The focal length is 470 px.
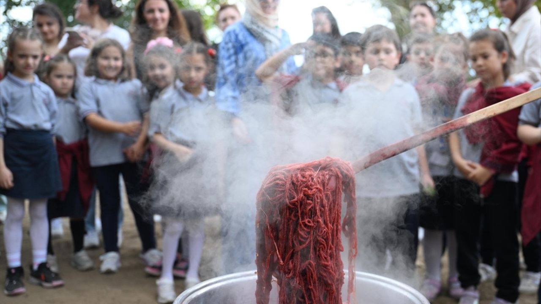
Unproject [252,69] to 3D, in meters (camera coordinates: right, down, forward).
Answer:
(-0.14, -0.63, 3.62)

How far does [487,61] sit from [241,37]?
1.93 meters

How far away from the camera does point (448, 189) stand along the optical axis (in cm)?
401

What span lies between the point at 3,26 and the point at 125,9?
201 inches

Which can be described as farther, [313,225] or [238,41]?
[238,41]

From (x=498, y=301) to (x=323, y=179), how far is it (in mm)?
2469

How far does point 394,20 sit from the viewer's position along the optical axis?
12.9 feet

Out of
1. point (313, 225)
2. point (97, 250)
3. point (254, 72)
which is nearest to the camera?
point (313, 225)

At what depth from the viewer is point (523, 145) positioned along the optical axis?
3818mm

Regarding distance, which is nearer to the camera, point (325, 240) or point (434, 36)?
point (325, 240)

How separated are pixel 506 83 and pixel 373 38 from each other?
112 centimetres

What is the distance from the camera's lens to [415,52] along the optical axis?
3852mm

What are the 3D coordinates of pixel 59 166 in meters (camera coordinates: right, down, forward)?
(-1.93, 0.14, 4.32)

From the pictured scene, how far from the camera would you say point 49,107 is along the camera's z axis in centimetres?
411

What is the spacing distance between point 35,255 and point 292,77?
8.66ft

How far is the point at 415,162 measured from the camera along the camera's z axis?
370cm

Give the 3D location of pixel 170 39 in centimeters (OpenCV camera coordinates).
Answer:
(-97, -110, 458)

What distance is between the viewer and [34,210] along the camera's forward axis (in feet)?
13.2

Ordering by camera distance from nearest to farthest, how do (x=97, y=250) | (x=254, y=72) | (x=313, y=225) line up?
(x=313, y=225) → (x=254, y=72) → (x=97, y=250)

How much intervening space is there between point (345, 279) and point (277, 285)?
0.32 m

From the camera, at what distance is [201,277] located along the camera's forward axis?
4.33 meters

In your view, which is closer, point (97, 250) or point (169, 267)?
point (169, 267)

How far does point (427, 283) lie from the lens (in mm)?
4023
